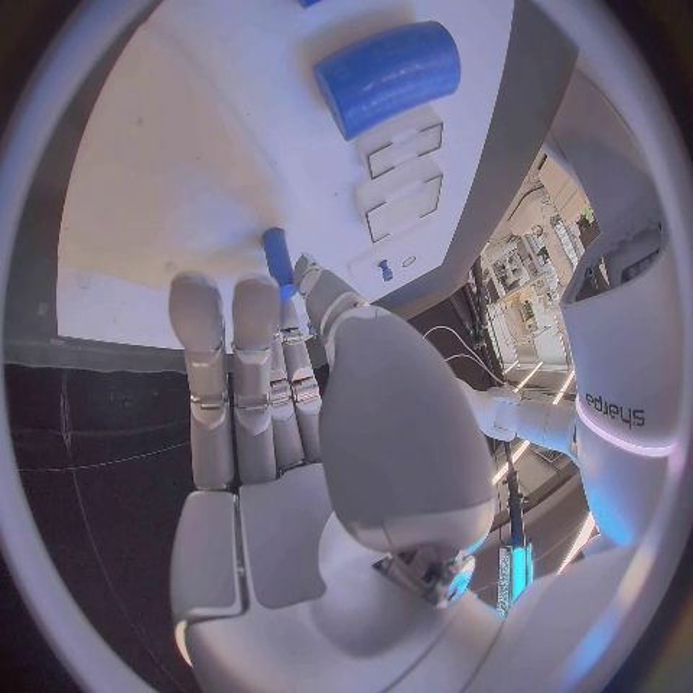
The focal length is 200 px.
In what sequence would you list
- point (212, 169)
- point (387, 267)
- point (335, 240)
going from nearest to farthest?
point (212, 169)
point (335, 240)
point (387, 267)

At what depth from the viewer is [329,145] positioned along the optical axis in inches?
3.69

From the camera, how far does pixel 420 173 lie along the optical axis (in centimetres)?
11.7

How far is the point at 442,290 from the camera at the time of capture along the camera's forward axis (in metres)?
0.54

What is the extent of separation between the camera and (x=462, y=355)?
26.82 inches

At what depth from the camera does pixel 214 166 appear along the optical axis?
7.5 centimetres

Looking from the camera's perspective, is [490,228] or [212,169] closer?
[212,169]

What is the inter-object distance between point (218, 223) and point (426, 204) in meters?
0.16

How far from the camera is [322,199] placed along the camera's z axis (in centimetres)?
13.0

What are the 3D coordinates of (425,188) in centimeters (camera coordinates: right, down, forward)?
(6.8, -10.1, 12.9)

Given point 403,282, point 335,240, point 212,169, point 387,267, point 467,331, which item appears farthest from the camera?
point 467,331

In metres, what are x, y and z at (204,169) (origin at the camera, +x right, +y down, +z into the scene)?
(-0.073, -0.076, 0.073)

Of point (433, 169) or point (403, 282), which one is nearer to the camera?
point (433, 169)

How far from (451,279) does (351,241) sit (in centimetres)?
41.3

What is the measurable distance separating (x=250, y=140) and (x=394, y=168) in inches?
3.67

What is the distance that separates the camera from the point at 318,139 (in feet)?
0.29

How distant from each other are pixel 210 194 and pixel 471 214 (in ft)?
1.00

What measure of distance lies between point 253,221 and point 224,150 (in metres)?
0.05

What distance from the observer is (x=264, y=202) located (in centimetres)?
11.1

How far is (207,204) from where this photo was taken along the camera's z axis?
90 millimetres

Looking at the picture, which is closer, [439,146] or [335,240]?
[439,146]

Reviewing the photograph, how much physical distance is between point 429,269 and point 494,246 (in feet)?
10.30

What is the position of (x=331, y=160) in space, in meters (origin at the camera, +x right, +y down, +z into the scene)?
(-0.006, -0.095, 0.104)
